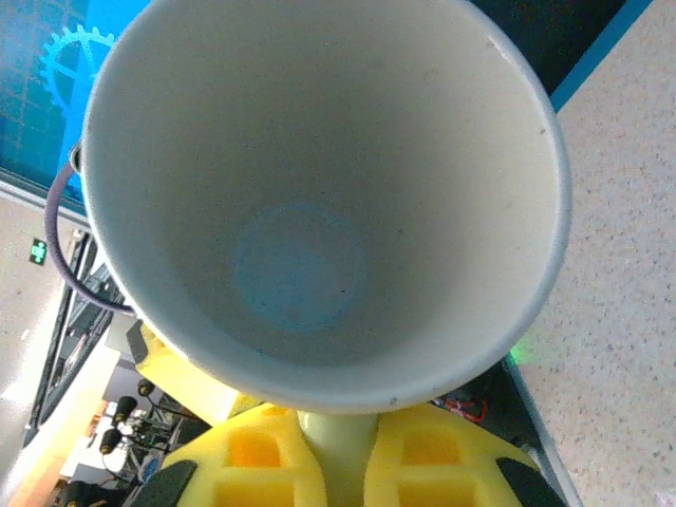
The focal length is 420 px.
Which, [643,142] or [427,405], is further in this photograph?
[643,142]

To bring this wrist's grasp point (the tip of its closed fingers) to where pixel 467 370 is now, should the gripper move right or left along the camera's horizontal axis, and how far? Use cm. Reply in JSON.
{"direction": "right", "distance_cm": 1.6}

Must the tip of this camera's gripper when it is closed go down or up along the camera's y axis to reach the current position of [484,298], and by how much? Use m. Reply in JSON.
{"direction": "up", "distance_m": 0.027}

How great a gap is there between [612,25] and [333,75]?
633 mm

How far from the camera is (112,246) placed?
0.189 ft

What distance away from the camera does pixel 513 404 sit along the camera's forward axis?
401 millimetres

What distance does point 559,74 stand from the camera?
1.908ft

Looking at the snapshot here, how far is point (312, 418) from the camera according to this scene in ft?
0.24

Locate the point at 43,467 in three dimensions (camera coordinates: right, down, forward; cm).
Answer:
(-336.6, 238.7, 466.0)

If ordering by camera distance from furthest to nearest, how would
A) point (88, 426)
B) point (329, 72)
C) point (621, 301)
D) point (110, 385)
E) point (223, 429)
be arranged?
point (110, 385) > point (88, 426) > point (621, 301) > point (329, 72) > point (223, 429)

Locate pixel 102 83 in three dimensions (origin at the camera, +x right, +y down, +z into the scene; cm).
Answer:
(-3.6, -2.6, 6.2)

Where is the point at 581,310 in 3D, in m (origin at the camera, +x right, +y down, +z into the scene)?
(0.227, 0.049, 0.386)

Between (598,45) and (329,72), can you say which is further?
(598,45)

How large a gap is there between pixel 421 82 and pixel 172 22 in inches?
1.92

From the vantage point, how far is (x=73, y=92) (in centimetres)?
58.4

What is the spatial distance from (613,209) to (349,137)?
39.6 cm

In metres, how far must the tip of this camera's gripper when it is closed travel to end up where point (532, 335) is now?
0.39

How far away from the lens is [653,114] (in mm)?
406

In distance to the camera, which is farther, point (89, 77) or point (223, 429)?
point (89, 77)

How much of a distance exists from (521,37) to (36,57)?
660 mm

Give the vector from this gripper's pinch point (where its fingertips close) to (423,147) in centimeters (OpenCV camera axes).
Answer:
(1.9, -6.1, 0.6)

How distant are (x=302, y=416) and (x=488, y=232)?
51mm

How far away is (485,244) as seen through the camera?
8.3 centimetres

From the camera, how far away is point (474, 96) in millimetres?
80

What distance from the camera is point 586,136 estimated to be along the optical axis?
0.48 meters

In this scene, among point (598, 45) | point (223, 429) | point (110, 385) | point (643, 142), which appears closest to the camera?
point (223, 429)

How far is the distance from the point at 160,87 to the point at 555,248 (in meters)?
0.07
